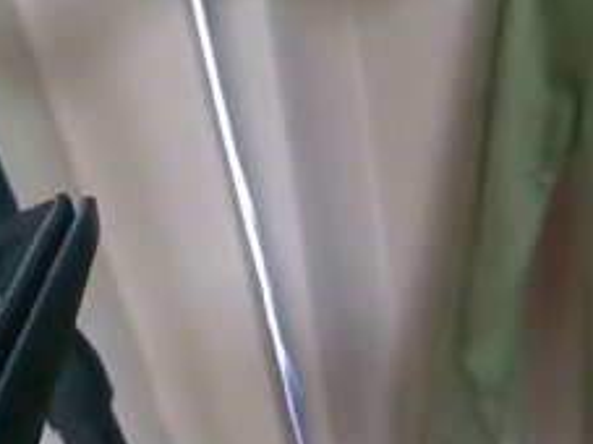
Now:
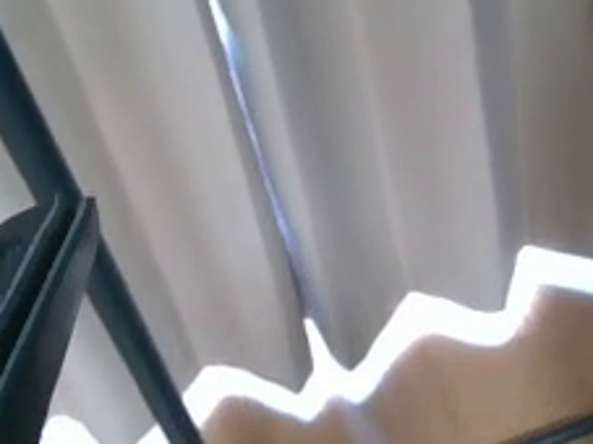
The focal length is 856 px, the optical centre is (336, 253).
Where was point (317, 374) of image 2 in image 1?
out of view
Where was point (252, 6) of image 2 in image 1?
[318, 354]
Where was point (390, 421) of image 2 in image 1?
out of view
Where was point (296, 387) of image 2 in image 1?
out of view
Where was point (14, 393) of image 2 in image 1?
on the gripper
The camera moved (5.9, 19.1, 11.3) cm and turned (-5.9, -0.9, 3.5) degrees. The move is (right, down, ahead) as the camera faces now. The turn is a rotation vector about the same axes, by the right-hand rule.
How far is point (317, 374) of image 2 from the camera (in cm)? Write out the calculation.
Match in image 1: out of view, so can't triangulate
Estimated depth ≈ 93.6 cm
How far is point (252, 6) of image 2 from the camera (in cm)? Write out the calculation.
Match in image 1: (318, 354)
Lens distortion: small
With the camera's turn undone = (318, 354) rotated by (5.9, 0.9, -3.5) degrees = (335, 266)
Parallax in y = 266 - 6 = 260 px
Pixels from centre = 266 - 253 = 13 px
Depth = (focal length · move down - pixels from centre · move ahead) / parallax = (856 · 19.1 - 13 · 11.3) / 260 = (16349.6 - 146.9) / 260 = 16202.7 / 260 = 62.3 cm
